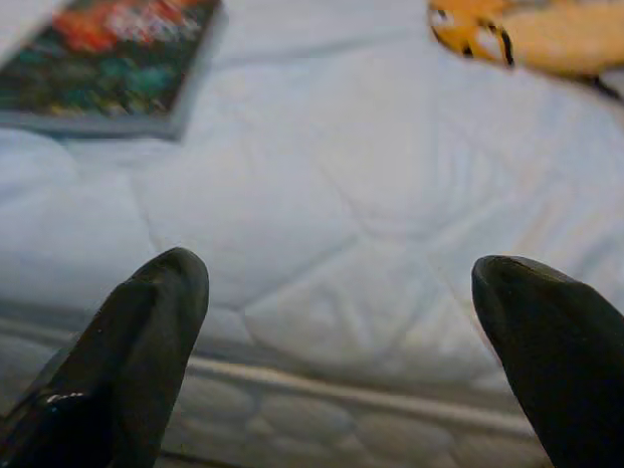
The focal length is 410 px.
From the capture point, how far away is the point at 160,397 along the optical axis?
0.235 feet

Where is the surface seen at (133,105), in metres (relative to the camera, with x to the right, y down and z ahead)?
(-0.112, -0.080, 0.253)

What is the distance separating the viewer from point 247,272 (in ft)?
0.714

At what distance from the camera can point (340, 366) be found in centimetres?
21.6

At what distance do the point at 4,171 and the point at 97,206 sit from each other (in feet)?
0.195

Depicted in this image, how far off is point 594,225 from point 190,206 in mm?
221

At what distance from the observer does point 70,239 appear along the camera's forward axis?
8.76 inches

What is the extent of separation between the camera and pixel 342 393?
0.737 ft

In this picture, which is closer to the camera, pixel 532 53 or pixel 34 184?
pixel 34 184

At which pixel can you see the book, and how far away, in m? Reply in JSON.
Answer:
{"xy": [110, 54], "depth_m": 0.283}

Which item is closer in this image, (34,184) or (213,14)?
(34,184)

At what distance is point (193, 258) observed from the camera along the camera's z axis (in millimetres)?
99

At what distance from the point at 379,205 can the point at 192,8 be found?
9.35 inches

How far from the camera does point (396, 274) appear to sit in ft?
0.705

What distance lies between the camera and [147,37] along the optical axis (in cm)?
29.8

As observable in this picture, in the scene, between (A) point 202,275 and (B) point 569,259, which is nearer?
(A) point 202,275

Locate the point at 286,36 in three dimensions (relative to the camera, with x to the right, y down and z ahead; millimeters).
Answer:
(-20, -157, 324)
